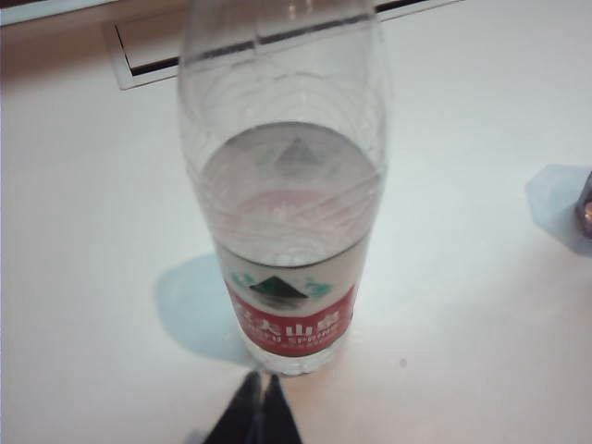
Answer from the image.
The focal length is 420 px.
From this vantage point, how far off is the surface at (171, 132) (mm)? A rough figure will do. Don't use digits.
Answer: Three hundred fifty-one millimetres
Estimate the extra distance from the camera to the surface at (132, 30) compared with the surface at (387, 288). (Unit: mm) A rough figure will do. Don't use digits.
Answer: One hundred seventy millimetres
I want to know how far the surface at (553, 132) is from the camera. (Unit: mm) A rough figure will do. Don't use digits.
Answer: Three hundred forty-five millimetres
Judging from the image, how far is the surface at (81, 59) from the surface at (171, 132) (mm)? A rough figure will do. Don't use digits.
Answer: One hundred forty-seven millimetres
